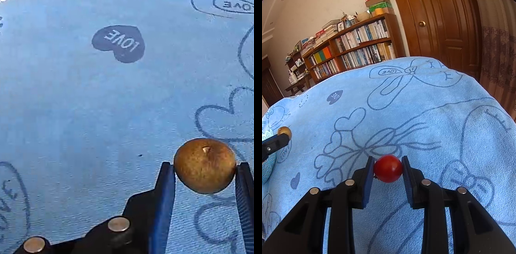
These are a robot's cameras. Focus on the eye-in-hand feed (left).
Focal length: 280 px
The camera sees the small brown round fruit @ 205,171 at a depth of 116 millimeters.
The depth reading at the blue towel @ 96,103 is 265 millimeters.
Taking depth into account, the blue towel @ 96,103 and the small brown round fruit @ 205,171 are 166 millimeters apart.
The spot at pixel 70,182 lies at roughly 215 millimeters from the camera.
